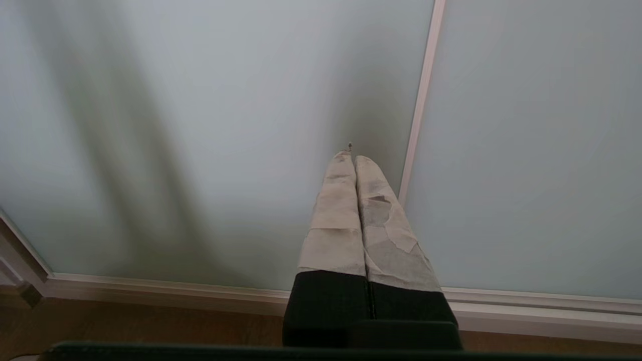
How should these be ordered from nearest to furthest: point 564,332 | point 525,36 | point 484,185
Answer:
point 525,36
point 484,185
point 564,332

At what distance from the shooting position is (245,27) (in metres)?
0.394

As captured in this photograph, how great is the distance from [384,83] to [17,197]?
0.731 meters

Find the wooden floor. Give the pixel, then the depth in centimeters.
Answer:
[150,326], 77.0 centimeters

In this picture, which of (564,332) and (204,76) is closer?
(204,76)

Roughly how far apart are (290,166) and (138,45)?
0.263 meters

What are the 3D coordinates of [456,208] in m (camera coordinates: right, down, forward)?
(0.231, 0.044, 0.556)

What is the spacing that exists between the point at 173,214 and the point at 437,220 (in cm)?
49.3

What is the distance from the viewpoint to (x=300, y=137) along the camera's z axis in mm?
488

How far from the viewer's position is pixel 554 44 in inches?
14.89

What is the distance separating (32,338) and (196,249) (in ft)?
1.556

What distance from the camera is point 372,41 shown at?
0.397 metres

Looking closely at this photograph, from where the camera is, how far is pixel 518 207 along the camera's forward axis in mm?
543

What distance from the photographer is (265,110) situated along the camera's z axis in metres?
0.462

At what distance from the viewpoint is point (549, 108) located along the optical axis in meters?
0.429

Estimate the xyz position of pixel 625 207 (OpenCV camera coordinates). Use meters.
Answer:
(0.496, 0.040, 0.524)

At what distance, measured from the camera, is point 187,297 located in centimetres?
79.5

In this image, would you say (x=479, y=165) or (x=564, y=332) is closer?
(x=479, y=165)
